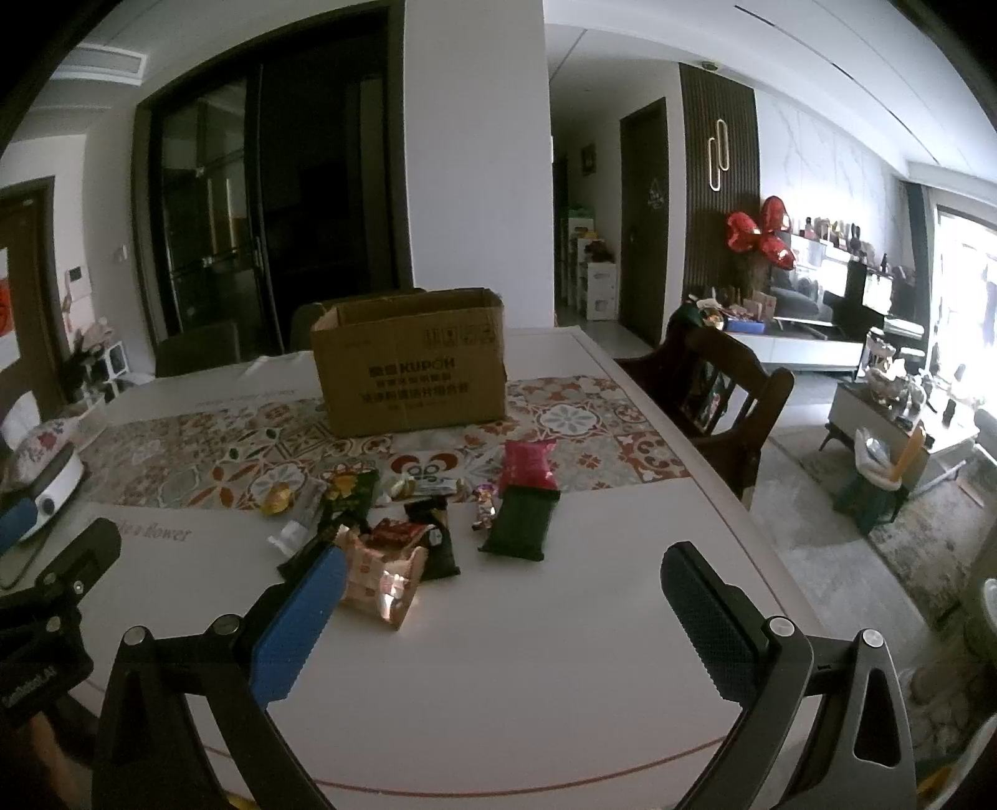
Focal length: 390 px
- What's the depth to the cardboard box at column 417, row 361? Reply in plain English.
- The picture puts the cardboard box at column 417, row 361 at a depth of 0.430 m.
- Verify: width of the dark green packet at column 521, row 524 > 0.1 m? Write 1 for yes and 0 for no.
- 0
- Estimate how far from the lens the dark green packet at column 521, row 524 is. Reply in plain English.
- Looking through the camera, the dark green packet at column 521, row 524 is about 0.316 m away.
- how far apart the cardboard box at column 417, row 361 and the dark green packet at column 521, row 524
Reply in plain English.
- Measured in 3D, the distance from the cardboard box at column 417, row 361 to the dark green packet at column 521, row 524 is 0.225 m.
